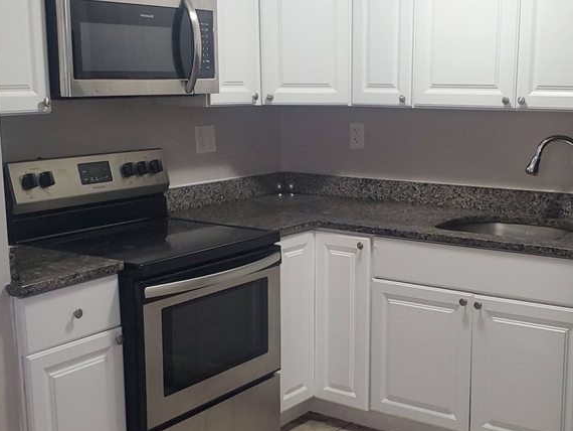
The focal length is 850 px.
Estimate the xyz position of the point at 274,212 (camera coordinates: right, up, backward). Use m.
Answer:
(-0.05, 0.01, -3.54)

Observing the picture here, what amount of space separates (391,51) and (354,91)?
0.23 meters

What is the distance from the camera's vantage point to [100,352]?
2583mm

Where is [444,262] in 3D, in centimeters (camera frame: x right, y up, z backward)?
(59, -17, -311)

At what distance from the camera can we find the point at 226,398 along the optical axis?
9.72 feet

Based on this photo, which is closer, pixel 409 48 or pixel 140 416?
pixel 140 416

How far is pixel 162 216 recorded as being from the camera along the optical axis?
3440 millimetres

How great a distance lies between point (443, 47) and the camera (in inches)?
128

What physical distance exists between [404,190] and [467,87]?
28.5 inches

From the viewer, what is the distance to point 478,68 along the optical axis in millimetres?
3184

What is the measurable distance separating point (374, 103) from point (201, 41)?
0.75m

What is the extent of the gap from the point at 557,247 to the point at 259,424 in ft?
4.13

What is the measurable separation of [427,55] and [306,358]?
1.30 metres

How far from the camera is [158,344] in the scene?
2663 mm

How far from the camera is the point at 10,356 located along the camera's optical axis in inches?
94.4

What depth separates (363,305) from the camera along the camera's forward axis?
11.0ft

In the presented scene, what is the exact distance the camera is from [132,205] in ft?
10.9

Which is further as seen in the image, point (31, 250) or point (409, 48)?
point (409, 48)

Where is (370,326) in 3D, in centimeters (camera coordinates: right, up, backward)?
(33, -44, -334)

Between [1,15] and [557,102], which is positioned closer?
[1,15]

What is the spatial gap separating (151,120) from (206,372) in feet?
3.71
